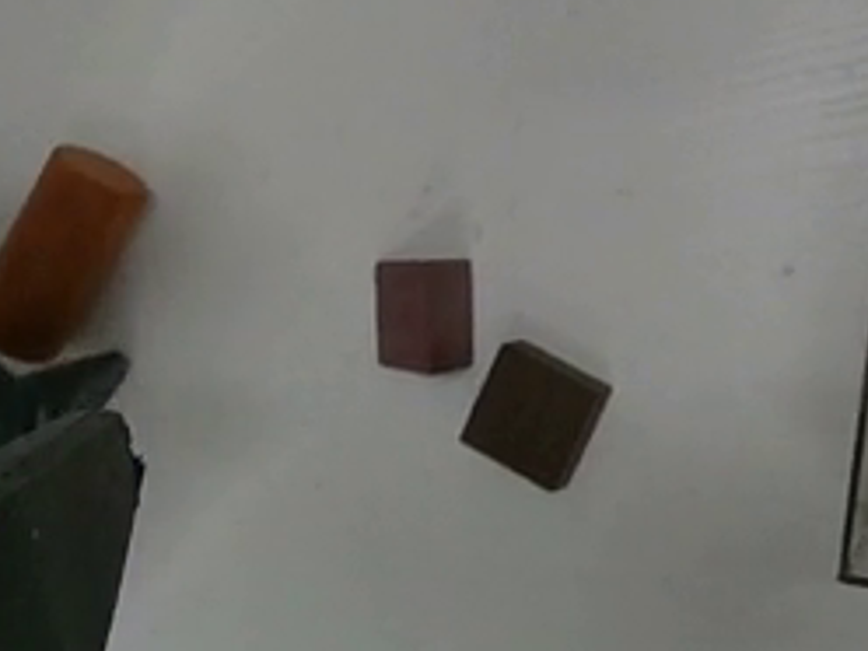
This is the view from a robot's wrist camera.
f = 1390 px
Does nudging the orange-brown cylinder @ (57, 260) toward the left edge of the picture mean closing in on the dark brown cube @ (540, 404) sideways?
no

If the orange-brown cylinder @ (57, 260) were shoved to the left across the picture, would it head toward the middle or the edge?
the edge

With scissors working up from the picture's bottom, which of the orange-brown cylinder @ (57, 260) or the dark brown cube @ (540, 404) do they reach first?
the dark brown cube

